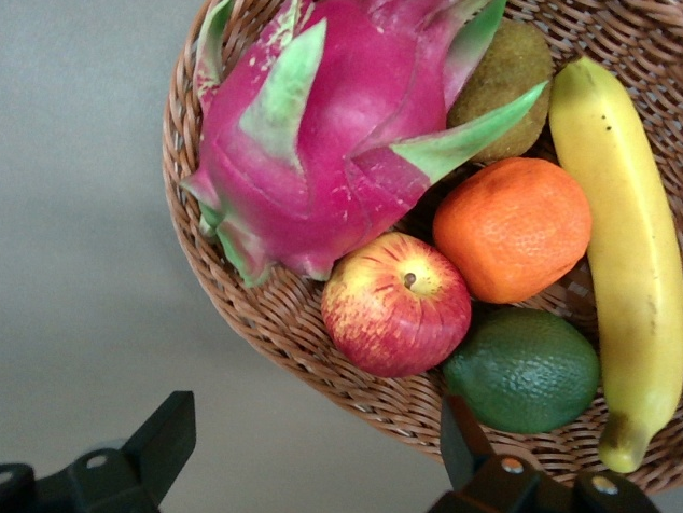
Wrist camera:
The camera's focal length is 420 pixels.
- nearer the camera, the surface at (63, 255) or the apple: the apple
- depth at the surface at (152, 487): 117 millimetres
- the surface at (637, 150) z distance from camera: 197 millimetres
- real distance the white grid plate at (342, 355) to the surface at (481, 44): not in frame
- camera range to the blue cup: not in frame
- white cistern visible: nope
